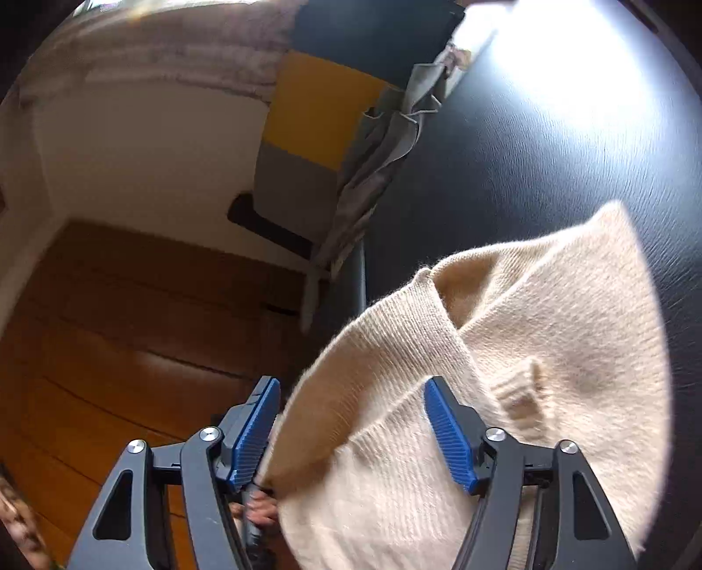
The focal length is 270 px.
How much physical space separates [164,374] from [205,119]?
1191 millimetres

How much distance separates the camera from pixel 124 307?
1087mm

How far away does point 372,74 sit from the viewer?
2.135ft

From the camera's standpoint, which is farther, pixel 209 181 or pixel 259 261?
pixel 259 261

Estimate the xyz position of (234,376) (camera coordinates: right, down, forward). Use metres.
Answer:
(-0.560, 0.357, 1.188)

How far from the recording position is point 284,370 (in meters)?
1.30

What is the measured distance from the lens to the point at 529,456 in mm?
62

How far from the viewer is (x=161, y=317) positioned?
1170mm

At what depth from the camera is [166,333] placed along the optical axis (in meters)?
1.15

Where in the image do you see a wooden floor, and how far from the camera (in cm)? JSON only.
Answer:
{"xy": [131, 329], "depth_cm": 105.7}

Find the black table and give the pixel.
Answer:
[527, 176]

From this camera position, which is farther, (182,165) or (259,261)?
(259,261)

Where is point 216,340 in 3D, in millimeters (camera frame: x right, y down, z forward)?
(-682, 194, 1246)

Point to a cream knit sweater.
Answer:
(557, 333)

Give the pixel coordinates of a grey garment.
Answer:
[386, 145]

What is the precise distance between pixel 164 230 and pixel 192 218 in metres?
0.26

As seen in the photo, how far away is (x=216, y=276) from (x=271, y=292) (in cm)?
34.2

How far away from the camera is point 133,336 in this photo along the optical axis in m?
1.04

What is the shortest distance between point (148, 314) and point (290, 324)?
79.9 cm

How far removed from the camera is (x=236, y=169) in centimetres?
109.3

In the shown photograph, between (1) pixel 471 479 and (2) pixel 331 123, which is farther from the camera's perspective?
(2) pixel 331 123
